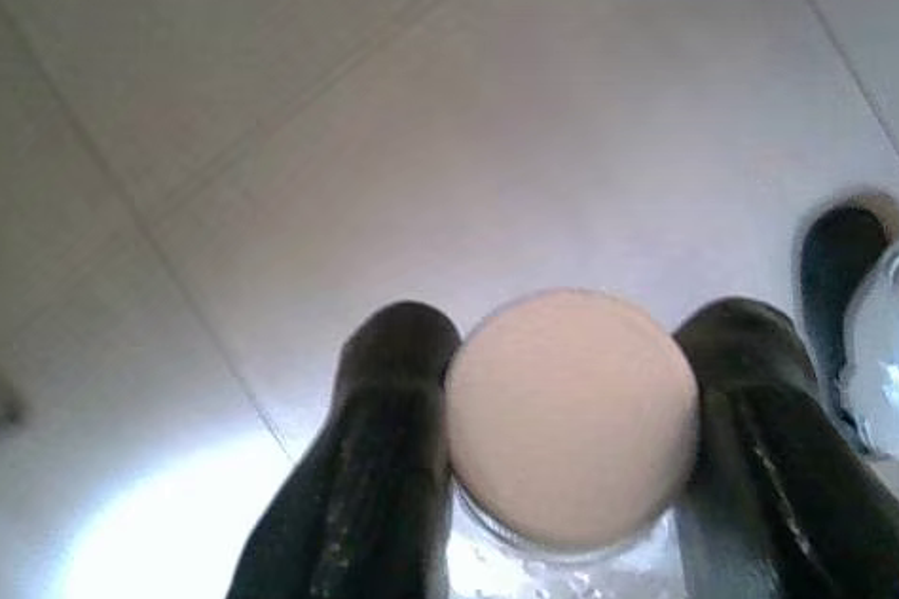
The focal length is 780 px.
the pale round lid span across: 2.6 centimetres.
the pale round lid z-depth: 8.4 centimetres.
